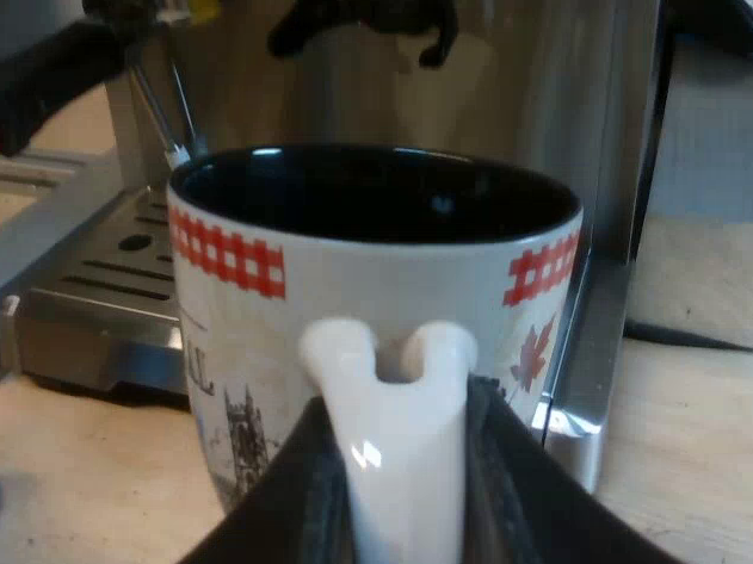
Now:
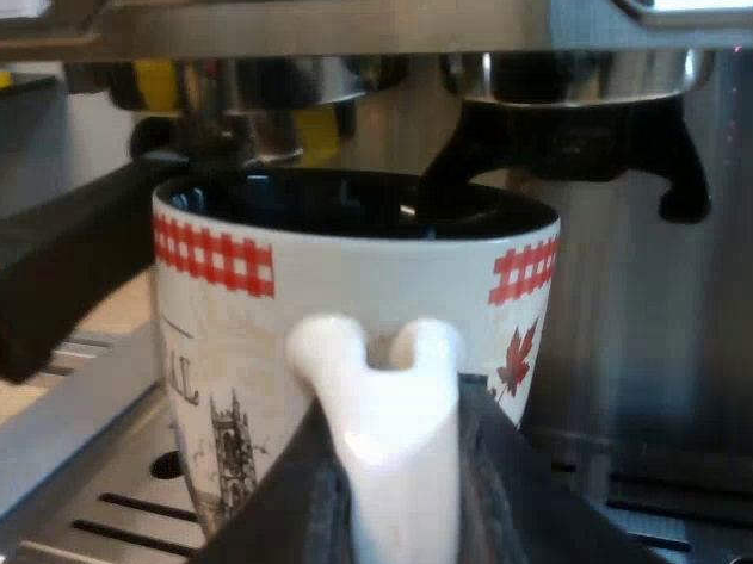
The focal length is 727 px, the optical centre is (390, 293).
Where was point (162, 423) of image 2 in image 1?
[126, 220]
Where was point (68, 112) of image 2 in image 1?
out of view
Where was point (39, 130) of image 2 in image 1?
out of view
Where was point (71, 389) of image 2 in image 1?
[56, 195]
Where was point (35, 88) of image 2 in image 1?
out of view
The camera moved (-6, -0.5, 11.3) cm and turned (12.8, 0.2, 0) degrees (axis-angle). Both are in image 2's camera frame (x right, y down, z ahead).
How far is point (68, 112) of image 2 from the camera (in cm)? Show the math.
Same point in image 1: out of view, so can't triangulate
Depth by eye ≈ 110.1 cm
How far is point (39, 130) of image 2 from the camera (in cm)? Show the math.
Same point in image 1: out of view, so can't triangulate
Depth by eye ≈ 114.1 cm
